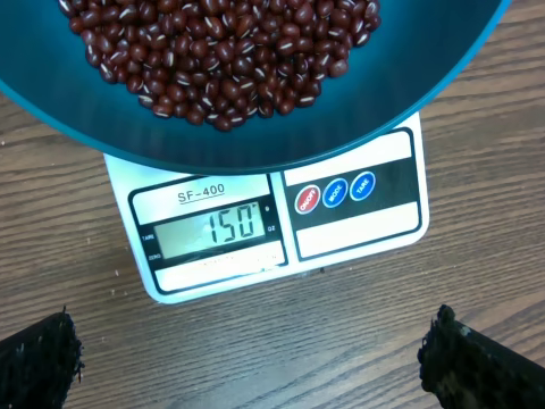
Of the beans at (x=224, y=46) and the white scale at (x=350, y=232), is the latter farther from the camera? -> Yes.
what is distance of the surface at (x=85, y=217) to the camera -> 19 centimetres.
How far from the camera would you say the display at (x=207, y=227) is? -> 18 centimetres.
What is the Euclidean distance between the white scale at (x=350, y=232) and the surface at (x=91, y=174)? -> 14 centimetres.
